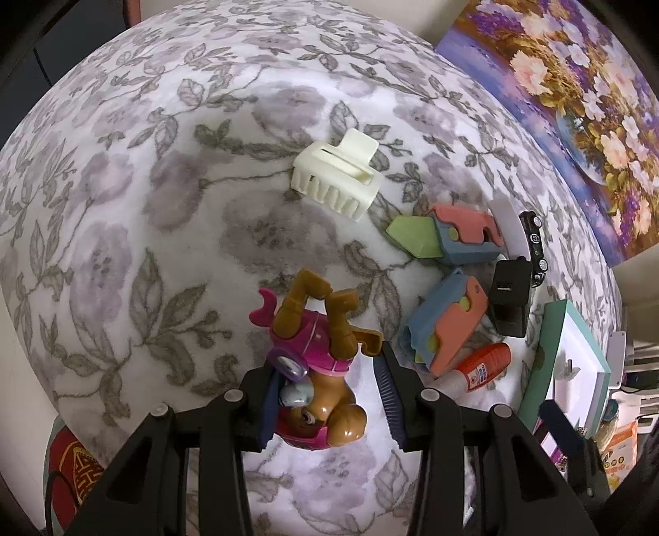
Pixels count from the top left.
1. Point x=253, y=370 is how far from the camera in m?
0.092
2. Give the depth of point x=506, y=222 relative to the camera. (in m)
0.152
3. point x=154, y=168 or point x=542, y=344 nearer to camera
point x=154, y=168
